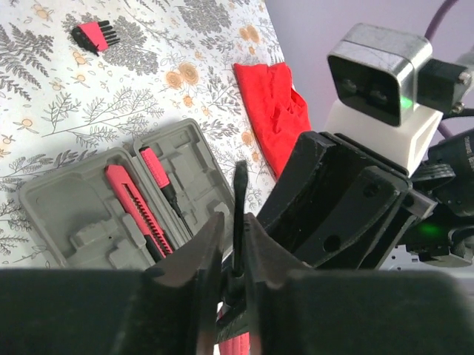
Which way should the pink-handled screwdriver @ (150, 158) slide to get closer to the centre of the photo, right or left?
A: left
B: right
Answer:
B
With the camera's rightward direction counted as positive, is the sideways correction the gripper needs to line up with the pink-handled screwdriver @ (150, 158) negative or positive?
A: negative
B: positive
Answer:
A
